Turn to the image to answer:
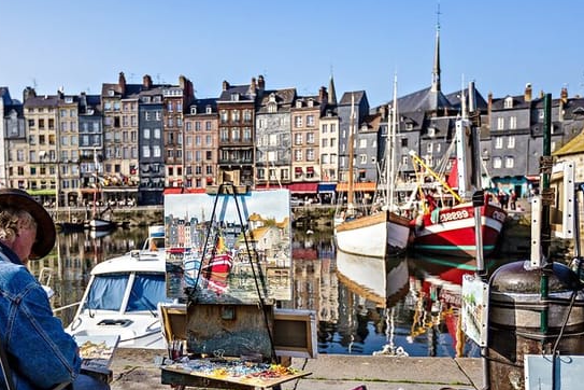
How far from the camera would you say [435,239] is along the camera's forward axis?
1240 inches

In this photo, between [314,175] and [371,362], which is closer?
[371,362]

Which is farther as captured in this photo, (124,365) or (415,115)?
(415,115)

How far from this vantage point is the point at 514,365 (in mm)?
3144

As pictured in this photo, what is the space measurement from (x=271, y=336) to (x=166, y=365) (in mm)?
684

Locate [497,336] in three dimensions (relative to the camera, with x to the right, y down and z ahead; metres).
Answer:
(1.13, 0.78, 3.21)

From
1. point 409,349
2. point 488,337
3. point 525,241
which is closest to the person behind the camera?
point 488,337

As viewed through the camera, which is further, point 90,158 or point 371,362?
point 90,158

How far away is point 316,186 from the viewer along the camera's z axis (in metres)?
65.8

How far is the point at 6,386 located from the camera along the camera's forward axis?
2.17 metres

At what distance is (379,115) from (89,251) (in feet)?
133

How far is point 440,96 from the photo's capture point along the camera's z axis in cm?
6758

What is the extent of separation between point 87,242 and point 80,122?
3506cm

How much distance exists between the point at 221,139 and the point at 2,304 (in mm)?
68523

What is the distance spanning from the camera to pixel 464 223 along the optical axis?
97.6ft

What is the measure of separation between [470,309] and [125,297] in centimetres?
623

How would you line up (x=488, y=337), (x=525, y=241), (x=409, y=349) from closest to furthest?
(x=488, y=337) < (x=409, y=349) < (x=525, y=241)

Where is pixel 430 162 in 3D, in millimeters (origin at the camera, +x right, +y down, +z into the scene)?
(14377, -3393, 60568)

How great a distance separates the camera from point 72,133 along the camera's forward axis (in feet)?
231

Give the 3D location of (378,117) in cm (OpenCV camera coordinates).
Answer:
(962, -860, 6531)

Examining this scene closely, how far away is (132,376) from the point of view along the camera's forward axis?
5396 millimetres

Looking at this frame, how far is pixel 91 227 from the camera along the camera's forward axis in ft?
167

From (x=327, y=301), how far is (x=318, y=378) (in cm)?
1327
